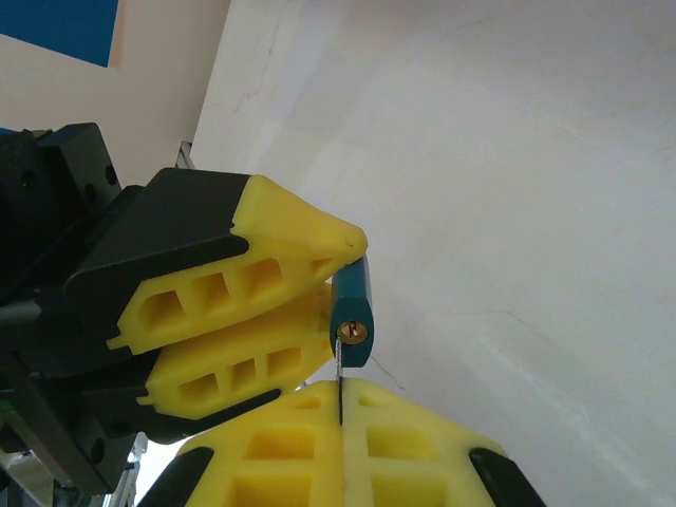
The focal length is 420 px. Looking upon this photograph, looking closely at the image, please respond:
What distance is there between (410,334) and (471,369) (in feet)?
0.14

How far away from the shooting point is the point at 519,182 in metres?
0.18

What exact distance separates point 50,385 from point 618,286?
17.7cm

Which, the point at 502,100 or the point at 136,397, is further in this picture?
the point at 502,100

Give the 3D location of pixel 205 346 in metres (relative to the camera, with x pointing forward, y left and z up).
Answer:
(0.112, 0.035, -0.025)

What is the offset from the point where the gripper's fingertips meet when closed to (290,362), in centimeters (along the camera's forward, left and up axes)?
(3.0, 1.5, 0.1)

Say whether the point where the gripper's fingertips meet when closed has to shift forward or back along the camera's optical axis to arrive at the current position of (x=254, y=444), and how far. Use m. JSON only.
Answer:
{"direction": "back", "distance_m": 0.025}

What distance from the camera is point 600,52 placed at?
160 mm

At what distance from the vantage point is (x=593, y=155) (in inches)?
6.24

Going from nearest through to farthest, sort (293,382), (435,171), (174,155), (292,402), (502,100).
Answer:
(292,402) → (293,382) → (502,100) → (435,171) → (174,155)

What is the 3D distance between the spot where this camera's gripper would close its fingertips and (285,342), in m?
0.03

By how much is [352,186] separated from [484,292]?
0.418 ft

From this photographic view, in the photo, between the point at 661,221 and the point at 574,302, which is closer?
the point at 661,221

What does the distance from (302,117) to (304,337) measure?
0.28 m

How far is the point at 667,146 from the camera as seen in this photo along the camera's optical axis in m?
0.14

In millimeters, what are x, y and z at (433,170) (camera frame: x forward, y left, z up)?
(226, -53, 45)

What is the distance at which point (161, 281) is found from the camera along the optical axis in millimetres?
91

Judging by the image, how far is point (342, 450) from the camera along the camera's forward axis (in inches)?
2.47

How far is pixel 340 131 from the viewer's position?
30.5cm

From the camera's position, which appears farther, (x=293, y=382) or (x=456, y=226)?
(x=456, y=226)

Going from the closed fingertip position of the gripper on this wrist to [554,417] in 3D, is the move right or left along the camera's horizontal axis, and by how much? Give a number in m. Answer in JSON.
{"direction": "right", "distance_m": 0.083}

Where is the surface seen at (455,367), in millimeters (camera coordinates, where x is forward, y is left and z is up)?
(200, -58, -55)

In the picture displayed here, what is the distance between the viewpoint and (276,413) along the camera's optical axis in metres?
0.07

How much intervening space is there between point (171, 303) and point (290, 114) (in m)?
0.30

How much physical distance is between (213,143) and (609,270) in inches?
19.81

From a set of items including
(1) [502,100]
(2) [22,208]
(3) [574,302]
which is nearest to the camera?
(2) [22,208]

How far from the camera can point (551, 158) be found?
17.2cm
